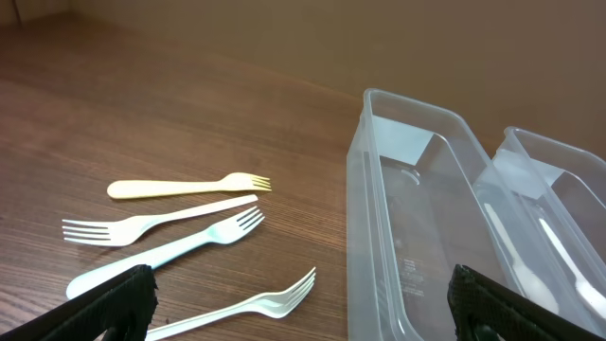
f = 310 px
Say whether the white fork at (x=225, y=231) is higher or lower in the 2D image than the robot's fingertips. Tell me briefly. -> In the 2D image, the white fork at (x=225, y=231) appears higher than the robot's fingertips.
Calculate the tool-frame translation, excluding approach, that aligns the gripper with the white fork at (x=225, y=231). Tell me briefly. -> You'd move 7.2 cm to the left and 10.4 cm down.
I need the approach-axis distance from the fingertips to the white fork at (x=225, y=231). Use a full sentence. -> In the gripper's forward direction, the gap from the tips to the white fork at (x=225, y=231) measures 16.1 cm.
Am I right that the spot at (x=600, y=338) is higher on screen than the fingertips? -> No.
